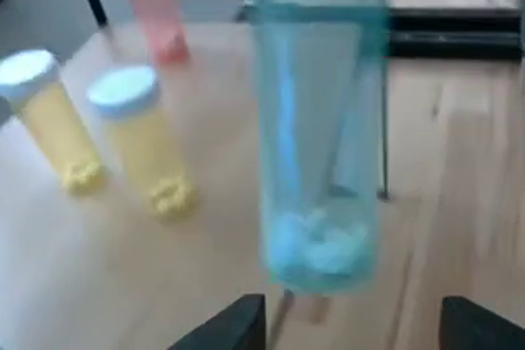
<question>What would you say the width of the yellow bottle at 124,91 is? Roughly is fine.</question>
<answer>approximately 2 cm</answer>
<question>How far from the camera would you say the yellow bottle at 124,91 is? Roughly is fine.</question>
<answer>approximately 19 cm</answer>
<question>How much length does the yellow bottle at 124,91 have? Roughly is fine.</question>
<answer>approximately 7 cm</answer>
